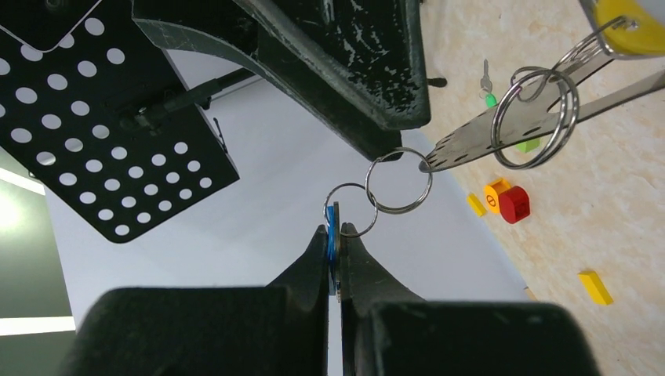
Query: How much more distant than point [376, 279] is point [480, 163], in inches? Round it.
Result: 23
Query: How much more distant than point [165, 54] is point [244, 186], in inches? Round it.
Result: 13
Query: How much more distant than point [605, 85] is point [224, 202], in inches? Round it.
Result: 19
